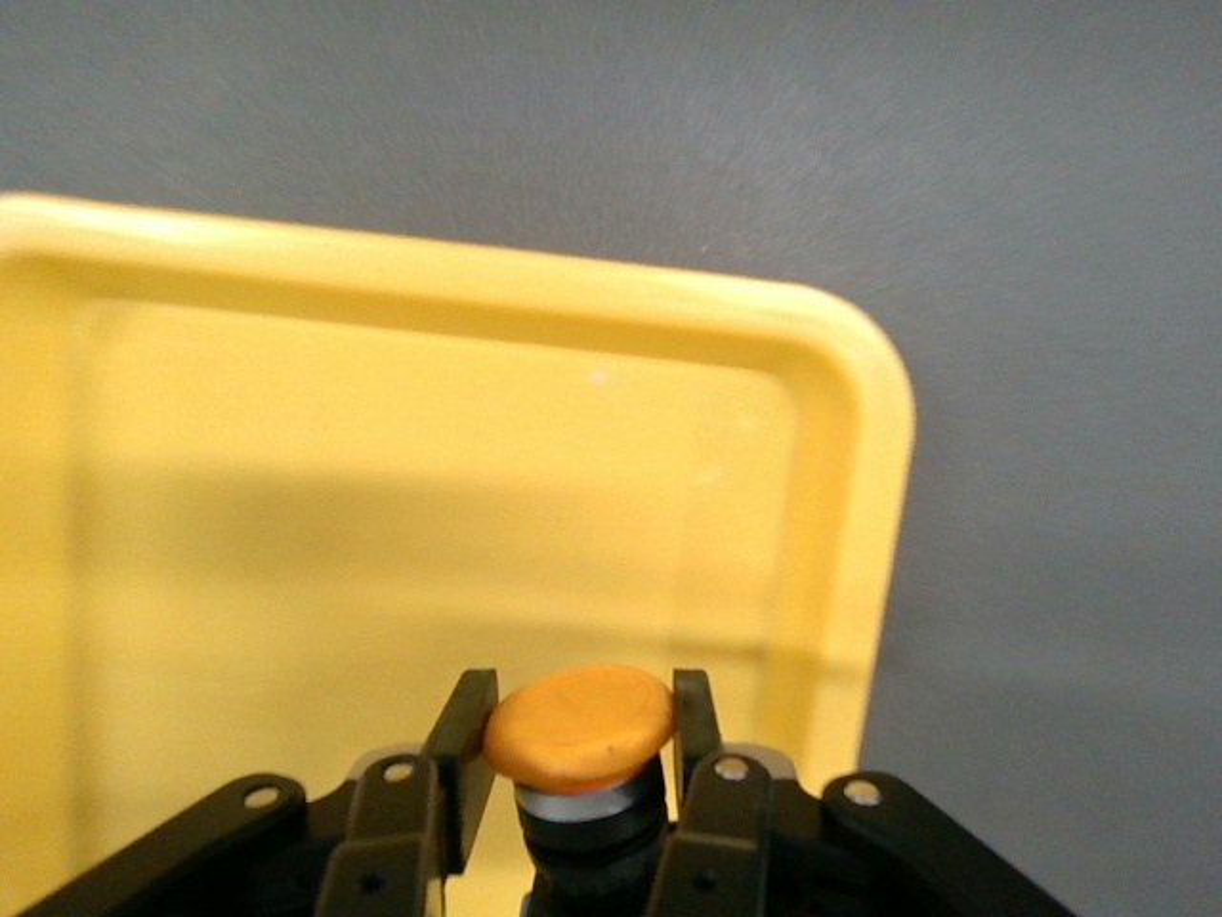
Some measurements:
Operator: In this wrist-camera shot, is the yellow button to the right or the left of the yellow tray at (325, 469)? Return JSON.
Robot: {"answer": "right"}
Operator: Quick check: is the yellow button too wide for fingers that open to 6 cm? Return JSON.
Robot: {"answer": false}
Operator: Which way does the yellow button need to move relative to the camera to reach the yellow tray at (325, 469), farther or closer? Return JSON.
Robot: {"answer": "farther"}
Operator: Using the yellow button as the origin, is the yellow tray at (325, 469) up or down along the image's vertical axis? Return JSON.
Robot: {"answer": "up"}
